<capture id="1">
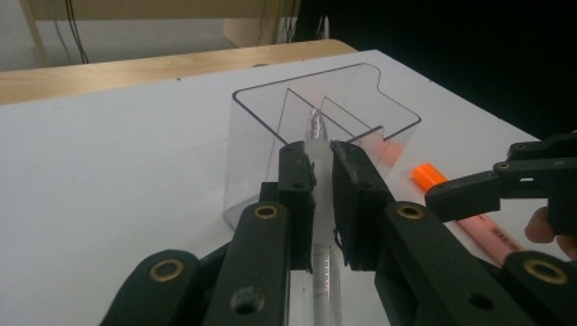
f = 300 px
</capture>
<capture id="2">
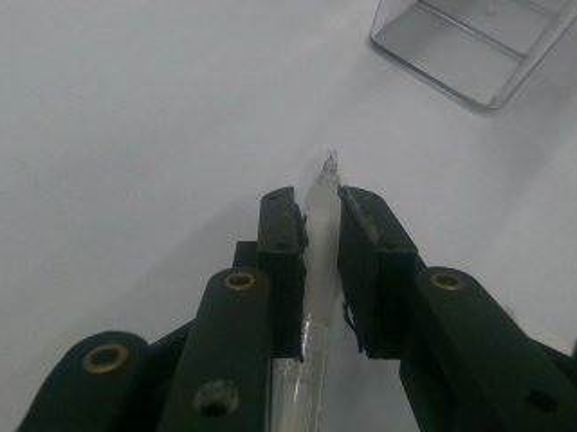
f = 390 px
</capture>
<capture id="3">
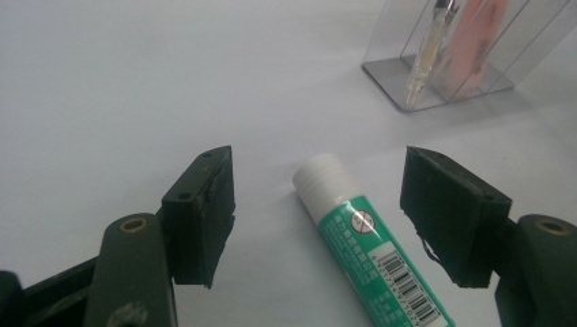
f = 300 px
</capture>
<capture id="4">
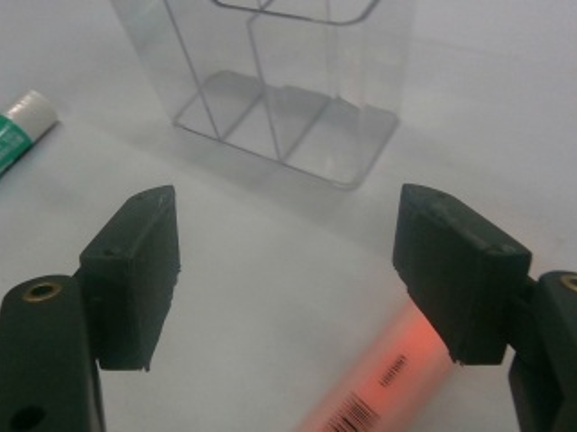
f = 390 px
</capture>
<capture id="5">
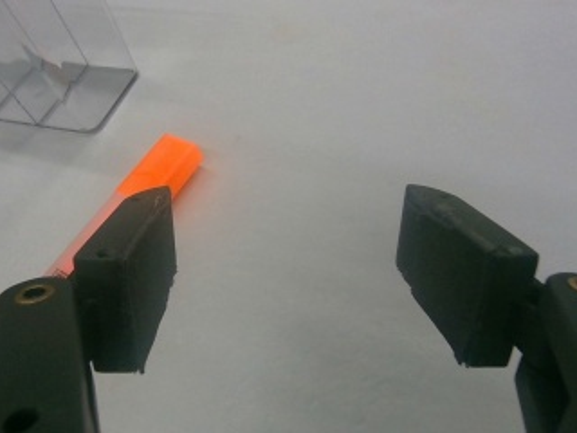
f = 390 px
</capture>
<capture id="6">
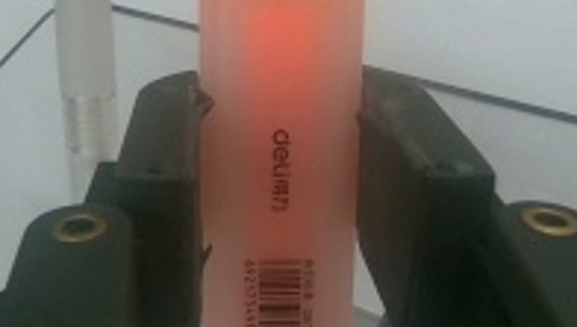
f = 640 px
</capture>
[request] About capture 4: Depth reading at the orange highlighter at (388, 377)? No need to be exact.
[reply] I'd estimate 5 inches.
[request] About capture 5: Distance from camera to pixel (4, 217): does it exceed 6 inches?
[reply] yes
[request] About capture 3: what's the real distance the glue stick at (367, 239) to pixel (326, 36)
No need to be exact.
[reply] About 8 inches apart.
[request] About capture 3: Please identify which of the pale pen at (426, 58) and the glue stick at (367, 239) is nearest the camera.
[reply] It's the glue stick.
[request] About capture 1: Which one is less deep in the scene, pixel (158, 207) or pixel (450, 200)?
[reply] It's pixel (450, 200).
